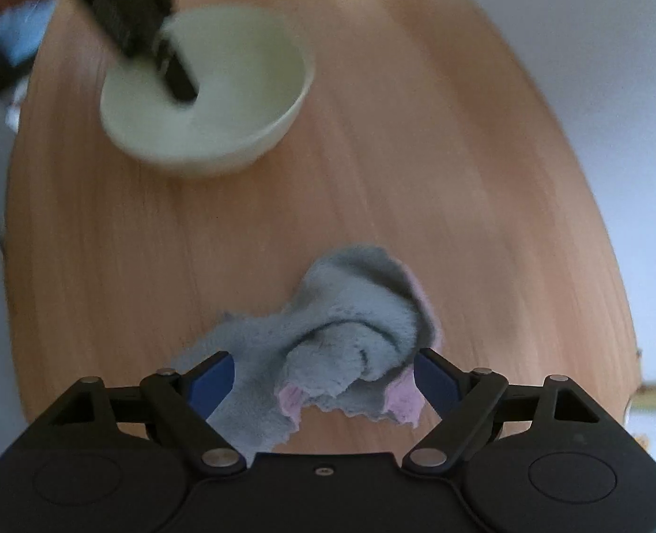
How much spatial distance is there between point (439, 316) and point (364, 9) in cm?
27.4

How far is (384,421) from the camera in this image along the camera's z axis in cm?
18.8

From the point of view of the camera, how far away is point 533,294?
21.7 cm

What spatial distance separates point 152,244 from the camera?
0.195 meters

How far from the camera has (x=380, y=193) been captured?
0.218m

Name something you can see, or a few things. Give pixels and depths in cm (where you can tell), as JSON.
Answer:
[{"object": "bowl", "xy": [205, 94], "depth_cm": 19.2}, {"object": "grey cloth", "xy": [352, 324]}]

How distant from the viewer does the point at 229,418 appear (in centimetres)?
15.4

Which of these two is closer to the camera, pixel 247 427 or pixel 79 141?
pixel 247 427

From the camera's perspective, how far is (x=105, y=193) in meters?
0.198

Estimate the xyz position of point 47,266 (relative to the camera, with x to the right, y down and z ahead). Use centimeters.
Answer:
(-18.9, -0.2, 18.3)

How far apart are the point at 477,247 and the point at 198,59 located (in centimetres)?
21.6

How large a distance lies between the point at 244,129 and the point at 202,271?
0.284ft

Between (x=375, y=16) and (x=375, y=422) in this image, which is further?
(x=375, y=16)

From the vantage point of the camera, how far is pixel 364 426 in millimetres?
187

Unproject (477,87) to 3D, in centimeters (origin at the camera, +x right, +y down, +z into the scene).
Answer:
(12.5, -15.3, 25.2)

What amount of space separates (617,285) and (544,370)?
11.6cm

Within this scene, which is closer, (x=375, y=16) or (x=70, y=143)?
(x=70, y=143)

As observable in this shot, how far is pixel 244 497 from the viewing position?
1.80 inches
